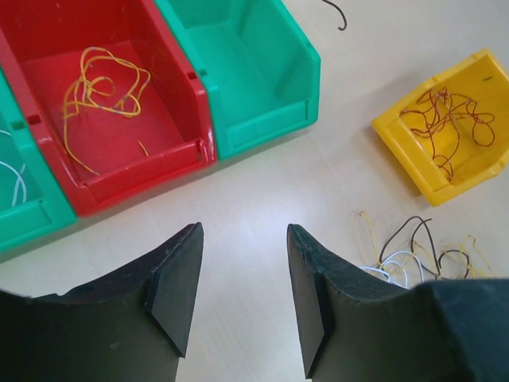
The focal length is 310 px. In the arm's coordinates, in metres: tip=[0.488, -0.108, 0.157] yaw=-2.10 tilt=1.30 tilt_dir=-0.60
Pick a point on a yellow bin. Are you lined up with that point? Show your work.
Yellow bin: pixel (401, 155)
Where the gripper would land, going straight down: (208, 273)
Offset right in the image ≈ 0.204 m
Offset up in the image ≈ 0.133 m
Image right, in the arm's axes = (cos(yaw), sin(yaw)) = (cos(-2.10), sin(-2.10)) = (-0.505, -0.863)
Image up, in the arm's axes = (-sin(yaw), cos(yaw)) = (0.863, -0.505)
Move = offset right × image right + offset up × image up = 0.204 × (-0.505, -0.863) + 0.133 × (0.863, -0.505) = (0.012, -0.243) m
Target = tip + move = (0.488, -0.108) + (0.012, -0.243) = (0.500, -0.351) m
Distance to move = √(0.012² + (-0.243)²) = 0.243 m
Lined up (within 0.02 m)? 0.243 ≥ 0.02, so no
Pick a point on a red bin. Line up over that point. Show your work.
Red bin: pixel (159, 171)
Where the gripper would land, going straight down: (208, 273)
Offset right in the image ≈ -0.050 m
Offset up in the image ≈ 0.074 m
Image right, in the arm's axes = (cos(yaw), sin(yaw)) = (cos(-2.10), sin(-2.10)) = (-0.505, -0.863)
Image up, in the arm's axes = (-sin(yaw), cos(yaw)) = (0.863, -0.505)
Move = offset right × image right + offset up × image up = -0.050 × (-0.505, -0.863) + 0.074 × (0.863, -0.505) = (0.089, 0.006) m
Target = tip + move = (0.488, -0.108) + (0.089, 0.006) = (0.577, -0.102) m
Distance to move = √(0.089² + 0.006²) = 0.089 m
Lined up before the move (within 0.02 m)? 0.089 ≥ 0.02, so no
